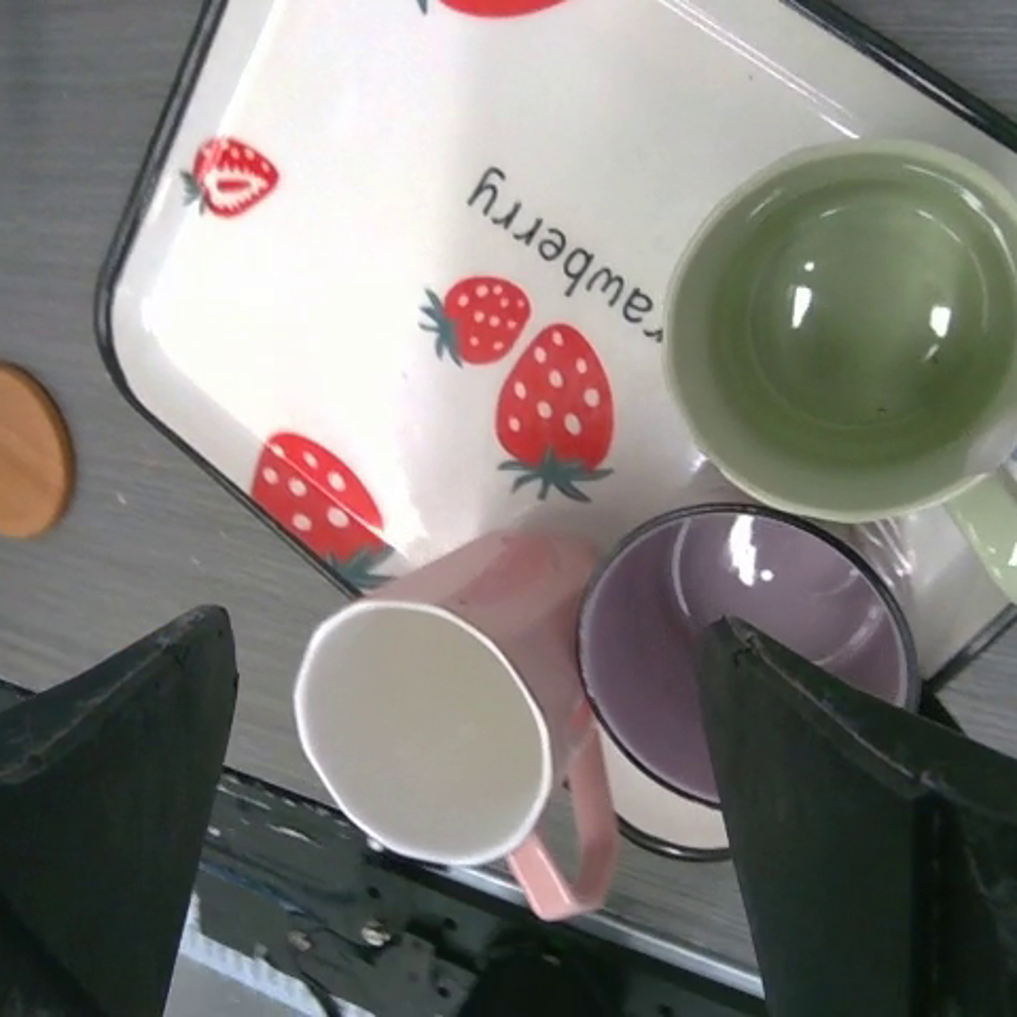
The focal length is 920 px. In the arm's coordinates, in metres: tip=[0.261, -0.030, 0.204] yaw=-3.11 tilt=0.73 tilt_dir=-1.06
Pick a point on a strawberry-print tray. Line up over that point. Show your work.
Strawberry-print tray: pixel (439, 168)
Spot straight below the gripper: (681, 452)
Error right in the image ≈ -0.092 m
Error up in the image ≈ 0.099 m
Image right, in the arm's axes = (cos(yaw), sin(yaw)) = (cos(-3.11), sin(-3.11)) = (-1.000, -0.032)
Image up, in the arm's axes = (-sin(yaw), cos(yaw)) = (0.032, -1.000)
Move = error right × image right + error up × image up = -0.092 × (-1.000, -0.032) + 0.099 × (0.032, -1.000) = (0.095, -0.096) m
New position = tip + move = (0.261, -0.030) + (0.095, -0.096) = (0.356, -0.126) m
Distance to move = √(0.095² + (-0.096)²) = 0.135 m
Already lined up (within 0.02 m)? 0.135 ≥ 0.02, so no
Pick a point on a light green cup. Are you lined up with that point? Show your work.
Light green cup: pixel (865, 291)
Spot straight below the gripper: (681, 452)
Error right in the image ≈ 0.056 m
Error up in the image ≈ 0.056 m
Image right, in the arm's axes = (cos(yaw), sin(yaw)) = (cos(-3.11), sin(-3.11)) = (-1.000, -0.032)
Image up, in the arm's axes = (-sin(yaw), cos(yaw)) = (0.032, -1.000)
Move = error right × image right + error up × image up = 0.056 × (-1.000, -0.032) + 0.056 × (0.032, -1.000) = (-0.054, -0.058) m
New position = tip + move = (0.261, -0.030) + (-0.054, -0.058) = (0.207, -0.088) m
Distance to move = √((-0.054)² + (-0.058)²) = 0.079 m
Lined up (within 0.02 m)? 0.079 ≥ 0.02, so no
